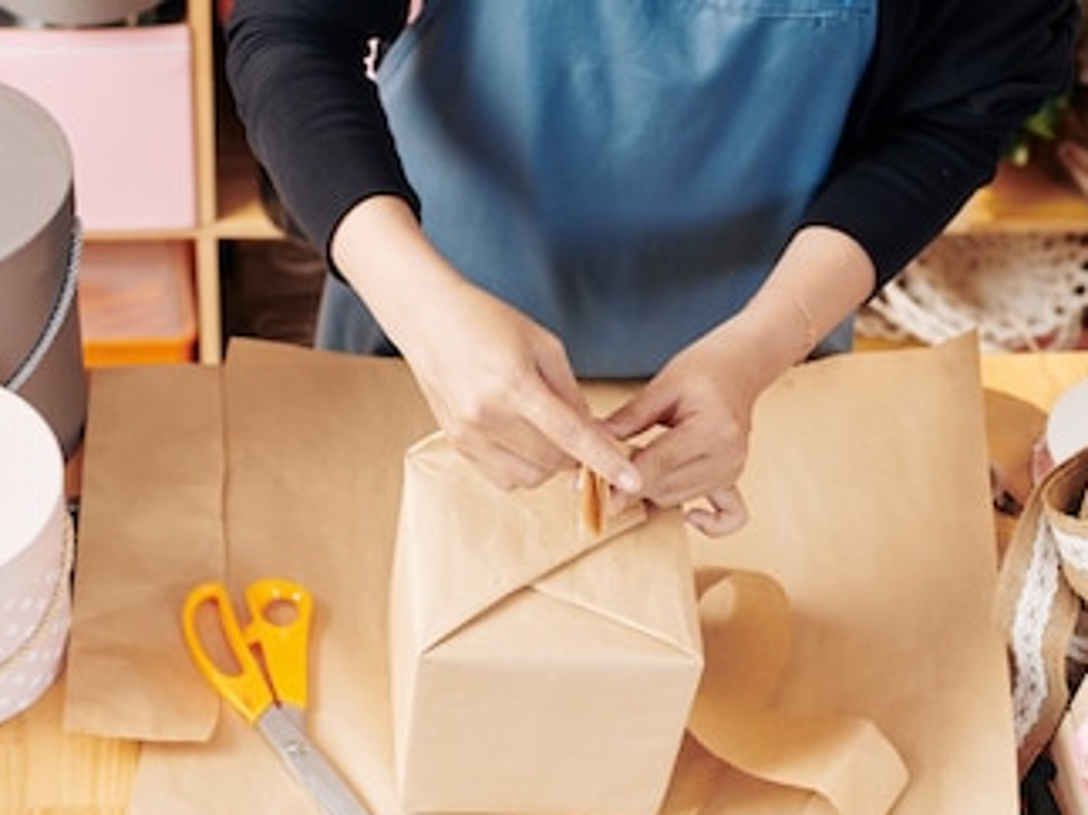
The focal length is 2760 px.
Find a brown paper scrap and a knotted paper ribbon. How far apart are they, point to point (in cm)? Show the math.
Brown paper scrap: pixel (146, 553), depth ≈ 174.1 cm
Knotted paper ribbon: pixel (722, 729), depth ≈ 166.4 cm
Offset across the image ≈ 36.9 cm
Depth offset = 174.1 − 166.4 = 7.7 cm
Straight-line distance = √(offset across the image² + depth offset²) = √(36.9² + 7.7²) = 37.7 cm
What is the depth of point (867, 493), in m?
1.772
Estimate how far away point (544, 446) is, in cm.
156.6
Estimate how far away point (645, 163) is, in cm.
176.4
